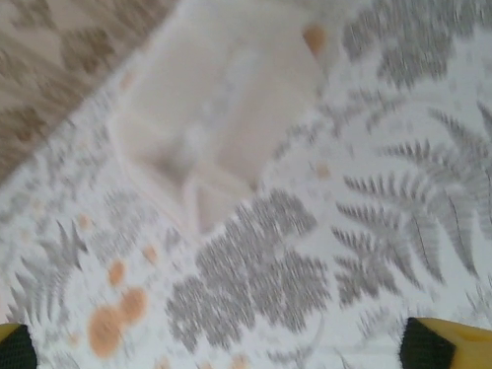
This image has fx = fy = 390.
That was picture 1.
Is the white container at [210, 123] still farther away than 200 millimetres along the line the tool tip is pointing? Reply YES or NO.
YES
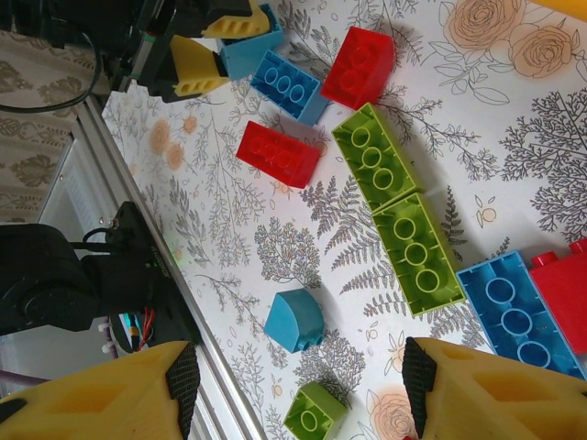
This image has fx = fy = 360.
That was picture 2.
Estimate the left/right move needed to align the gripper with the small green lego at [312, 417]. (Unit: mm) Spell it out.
right by eleven millimetres
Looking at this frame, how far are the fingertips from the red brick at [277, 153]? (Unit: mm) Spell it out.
one hundred ninety-five millimetres
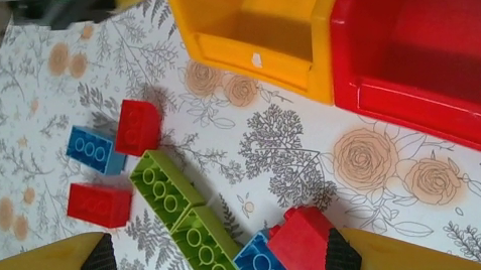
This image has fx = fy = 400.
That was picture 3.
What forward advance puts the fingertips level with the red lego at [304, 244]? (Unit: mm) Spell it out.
one hundred seven millimetres
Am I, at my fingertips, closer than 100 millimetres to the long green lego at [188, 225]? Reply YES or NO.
NO
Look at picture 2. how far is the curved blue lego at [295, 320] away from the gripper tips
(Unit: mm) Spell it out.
one hundred forty-nine millimetres
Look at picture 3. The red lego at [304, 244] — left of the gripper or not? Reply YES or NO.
NO
